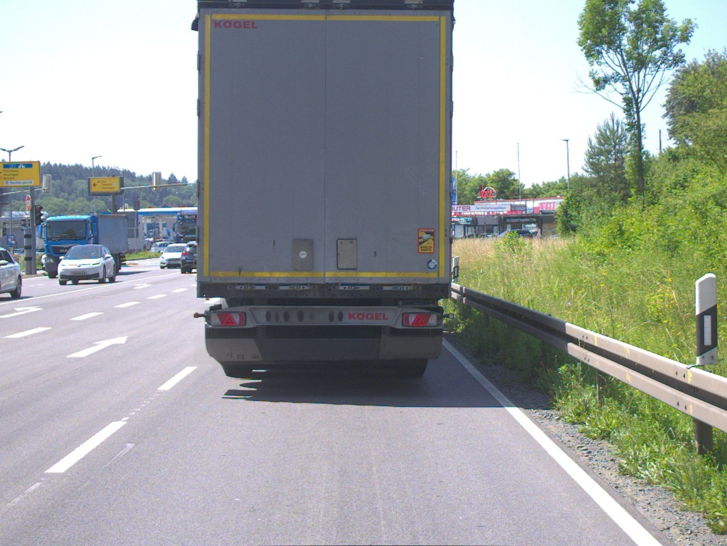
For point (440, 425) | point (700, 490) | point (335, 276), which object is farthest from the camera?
point (335, 276)

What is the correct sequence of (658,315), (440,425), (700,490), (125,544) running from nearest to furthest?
(125,544), (700,490), (440,425), (658,315)

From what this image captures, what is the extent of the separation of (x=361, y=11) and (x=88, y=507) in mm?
7352

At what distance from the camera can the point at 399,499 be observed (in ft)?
31.5

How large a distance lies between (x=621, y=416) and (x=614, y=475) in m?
2.11

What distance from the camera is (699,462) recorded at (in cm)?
925

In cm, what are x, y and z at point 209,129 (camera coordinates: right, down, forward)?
(-148, -137, 1494)

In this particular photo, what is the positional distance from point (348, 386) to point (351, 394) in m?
0.93

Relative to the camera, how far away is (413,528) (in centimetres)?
857

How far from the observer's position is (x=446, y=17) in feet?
49.6

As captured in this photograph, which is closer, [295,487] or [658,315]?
[295,487]

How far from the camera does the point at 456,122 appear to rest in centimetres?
1520

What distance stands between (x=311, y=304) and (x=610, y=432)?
22.1 feet

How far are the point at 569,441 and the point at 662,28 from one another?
122 ft

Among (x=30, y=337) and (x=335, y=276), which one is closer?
(x=335, y=276)

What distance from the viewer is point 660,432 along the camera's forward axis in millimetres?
11011

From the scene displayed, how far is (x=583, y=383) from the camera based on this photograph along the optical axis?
13.8m

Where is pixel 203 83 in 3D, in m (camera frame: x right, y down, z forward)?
(-1.55, -1.82, 15.09)

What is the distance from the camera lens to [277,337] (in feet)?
51.6

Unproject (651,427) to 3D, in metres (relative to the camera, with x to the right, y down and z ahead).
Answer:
(2.06, 1.09, 11.09)

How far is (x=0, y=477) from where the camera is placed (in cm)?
1043

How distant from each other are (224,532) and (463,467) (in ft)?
9.48
